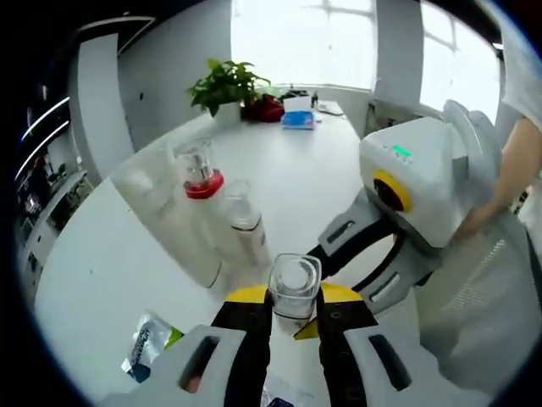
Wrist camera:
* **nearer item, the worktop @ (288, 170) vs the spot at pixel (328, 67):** The worktop @ (288, 170).
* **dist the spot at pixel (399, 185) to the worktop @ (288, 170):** 368 mm.
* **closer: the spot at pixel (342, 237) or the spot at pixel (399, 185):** The spot at pixel (399, 185).
